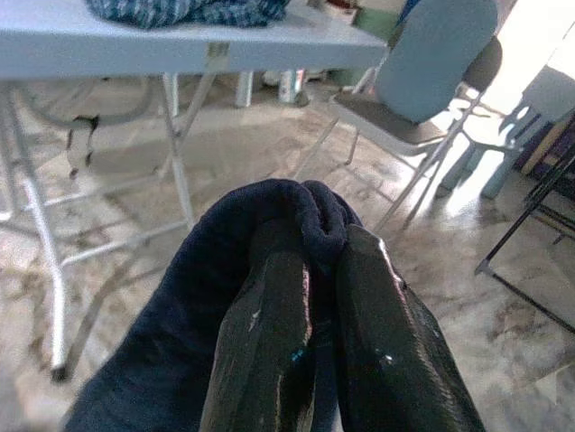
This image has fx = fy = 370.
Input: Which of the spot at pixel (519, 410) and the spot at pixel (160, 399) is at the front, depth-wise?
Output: spot at pixel (160, 399)
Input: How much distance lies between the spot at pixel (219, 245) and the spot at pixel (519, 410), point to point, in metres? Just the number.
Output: 1.226
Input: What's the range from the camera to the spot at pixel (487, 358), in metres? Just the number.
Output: 1.111
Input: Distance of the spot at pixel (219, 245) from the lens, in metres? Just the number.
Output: 0.102
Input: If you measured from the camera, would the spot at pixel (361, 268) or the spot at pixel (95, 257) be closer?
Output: spot at pixel (361, 268)
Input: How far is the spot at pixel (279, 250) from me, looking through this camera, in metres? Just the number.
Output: 0.074
